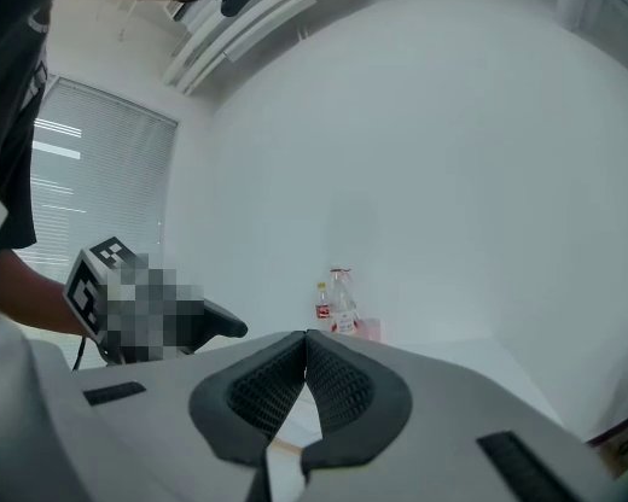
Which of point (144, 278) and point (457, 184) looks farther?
point (457, 184)

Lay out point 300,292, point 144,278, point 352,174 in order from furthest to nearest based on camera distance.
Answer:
point 300,292
point 352,174
point 144,278

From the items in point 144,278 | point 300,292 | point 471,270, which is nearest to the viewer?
point 144,278

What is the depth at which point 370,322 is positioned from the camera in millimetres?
598

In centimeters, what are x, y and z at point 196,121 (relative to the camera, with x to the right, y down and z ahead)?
(-114.4, -125.7, 133.1)

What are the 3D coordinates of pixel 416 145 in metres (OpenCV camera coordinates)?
(0.377, -0.382, 0.557)

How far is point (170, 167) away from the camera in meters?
1.136

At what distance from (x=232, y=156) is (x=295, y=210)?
2.461ft

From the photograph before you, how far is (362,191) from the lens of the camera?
652 mm

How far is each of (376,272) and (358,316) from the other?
17.1 cm

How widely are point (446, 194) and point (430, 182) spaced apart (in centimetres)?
6.7

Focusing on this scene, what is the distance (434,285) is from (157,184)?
1.778m

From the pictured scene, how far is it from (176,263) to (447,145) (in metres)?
1.651

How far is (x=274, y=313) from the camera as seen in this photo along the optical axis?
822mm

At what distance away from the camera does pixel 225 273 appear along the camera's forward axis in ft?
3.374

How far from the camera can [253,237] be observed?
36.42 inches

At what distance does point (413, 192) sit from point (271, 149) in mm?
778

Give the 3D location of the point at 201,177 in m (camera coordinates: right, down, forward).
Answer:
(-0.974, -0.625, 1.342)

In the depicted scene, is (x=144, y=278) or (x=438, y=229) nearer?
(x=144, y=278)

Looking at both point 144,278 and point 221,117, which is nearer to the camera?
point 144,278

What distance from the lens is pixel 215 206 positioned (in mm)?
1154

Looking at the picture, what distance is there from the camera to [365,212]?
2.118ft

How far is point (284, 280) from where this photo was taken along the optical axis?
2.640 ft
